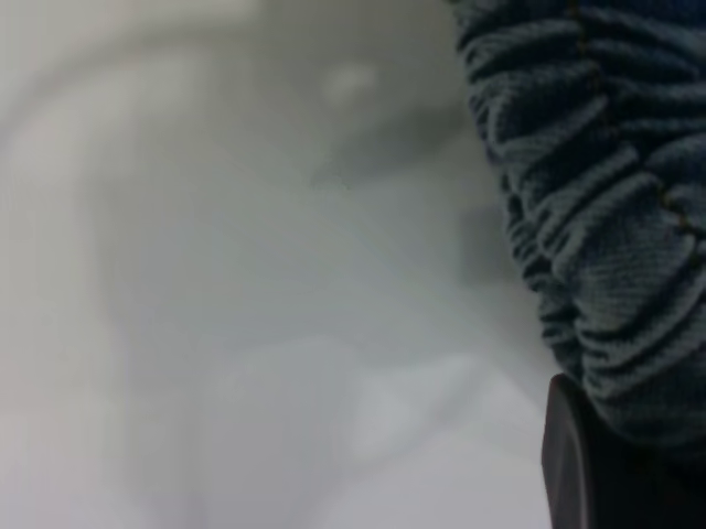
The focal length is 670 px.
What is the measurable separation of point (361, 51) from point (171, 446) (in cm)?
14.2

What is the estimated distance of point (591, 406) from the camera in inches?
4.47

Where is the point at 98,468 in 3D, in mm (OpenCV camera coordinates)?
(-87, 65, 226)

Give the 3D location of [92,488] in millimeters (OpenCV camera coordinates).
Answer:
(-89, 72, 227)

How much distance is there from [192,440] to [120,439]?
23 mm

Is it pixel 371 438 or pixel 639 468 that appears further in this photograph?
pixel 371 438

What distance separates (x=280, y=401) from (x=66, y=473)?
0.073 meters

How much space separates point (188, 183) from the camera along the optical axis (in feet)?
0.666

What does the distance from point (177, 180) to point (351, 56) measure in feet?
0.208

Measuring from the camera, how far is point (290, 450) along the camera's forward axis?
23.3cm

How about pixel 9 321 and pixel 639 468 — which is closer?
pixel 639 468

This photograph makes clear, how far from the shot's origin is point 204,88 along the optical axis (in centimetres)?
19.6

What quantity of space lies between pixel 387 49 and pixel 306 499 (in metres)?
0.153

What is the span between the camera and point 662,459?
99 mm

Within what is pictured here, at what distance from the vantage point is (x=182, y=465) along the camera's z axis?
23.0cm

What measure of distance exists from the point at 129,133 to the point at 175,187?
20 millimetres

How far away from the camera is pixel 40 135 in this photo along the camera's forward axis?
0.634 ft

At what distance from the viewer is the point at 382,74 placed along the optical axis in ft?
0.662

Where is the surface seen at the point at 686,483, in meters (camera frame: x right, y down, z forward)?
(0.045, 0.029, 0.093)

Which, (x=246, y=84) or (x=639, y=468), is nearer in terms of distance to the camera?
(x=639, y=468)

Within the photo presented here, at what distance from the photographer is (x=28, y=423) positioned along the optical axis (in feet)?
0.711
